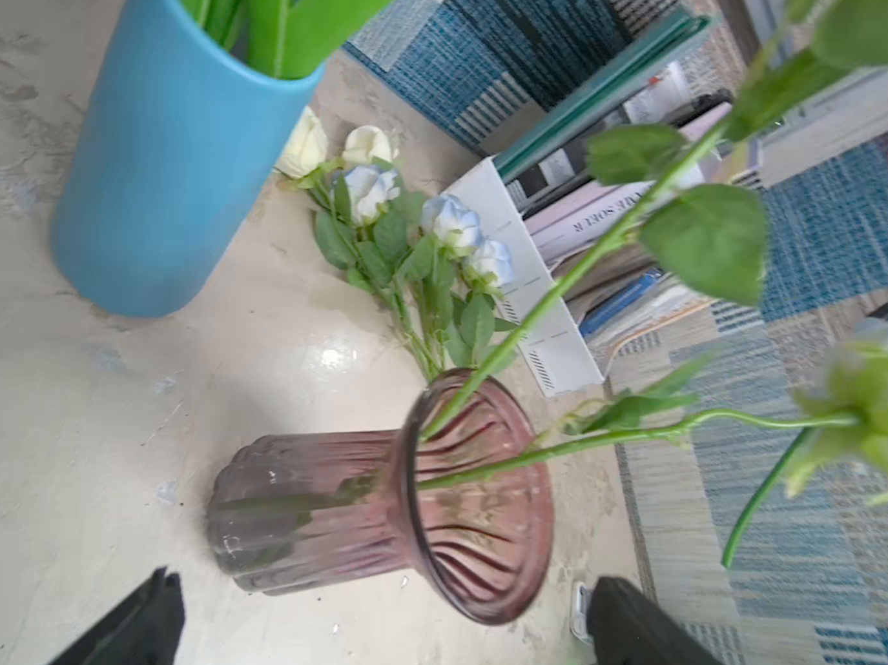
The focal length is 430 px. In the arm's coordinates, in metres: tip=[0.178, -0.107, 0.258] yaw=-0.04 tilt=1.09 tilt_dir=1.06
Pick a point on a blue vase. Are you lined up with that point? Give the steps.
Blue vase: pixel (189, 120)
Where the gripper would land if lowered vertically: (125, 581)
Gap right in the picture: about -0.052 m, ignoring height (the point only appears right of the landing spot because of the viewpoint)
Gap up in the picture: about 0.159 m
Picture right, in the arm's axes = (cos(yaw), sin(yaw)) = (cos(-0.04), sin(-0.04)) = (0.999, -0.040)
Picture up, in the arm's axes = (-sin(yaw), cos(yaw)) = (0.040, 0.999)
Move = gap right * picture right + gap up * picture up = -0.052 * (0.999, -0.040) + 0.159 * (0.040, 0.999) = (-0.046, 0.161) m
New position = tip + move = (0.178, -0.107) + (-0.046, 0.161) = (0.132, 0.054) m
Distance to move = sqrt((-0.046)^2 + 0.161^2) = 0.167 m
Lined up (within 0.02 m)? 0.167 >= 0.02, so no
